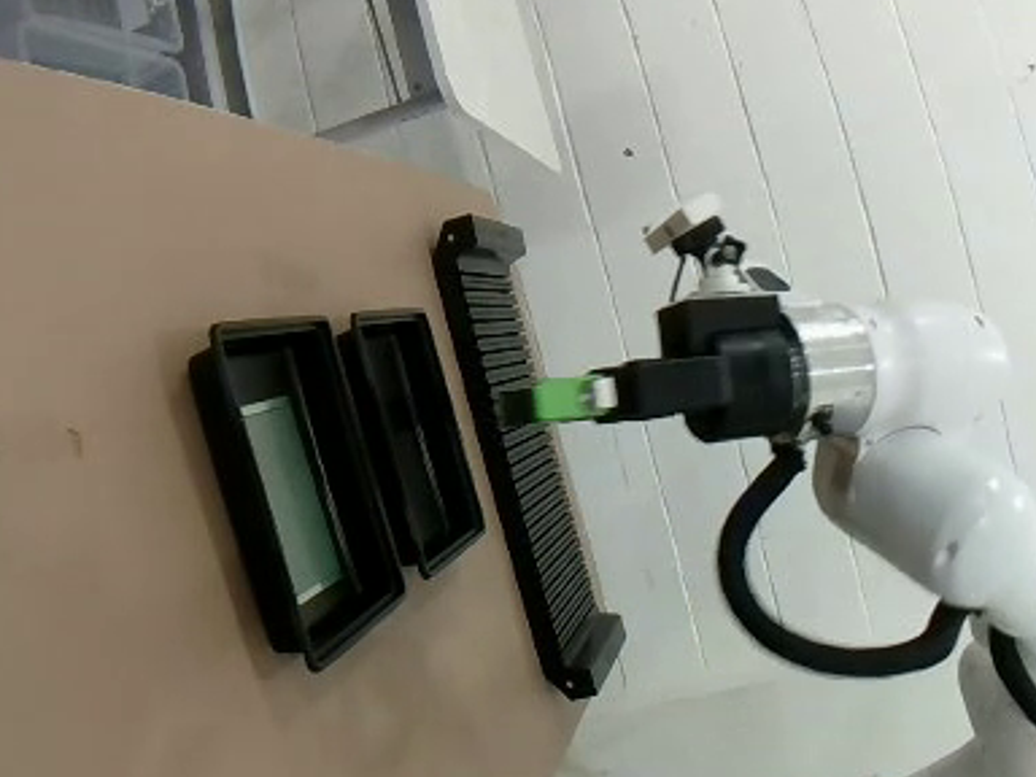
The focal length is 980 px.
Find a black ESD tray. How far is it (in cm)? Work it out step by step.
Location: (279, 419)
Edges: (250, 321), (346, 649)
Span in pixels = √((346 − 250)² + (649 − 321)²) = 342 px
Real span ≈ 19.1 cm
Distance from the camera = focal length × real span ÷ span in pixels = 980 × 19.1 ÷ 342 = 54.7 cm
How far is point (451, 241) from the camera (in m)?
0.863
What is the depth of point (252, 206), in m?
0.563
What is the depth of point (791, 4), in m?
1.878
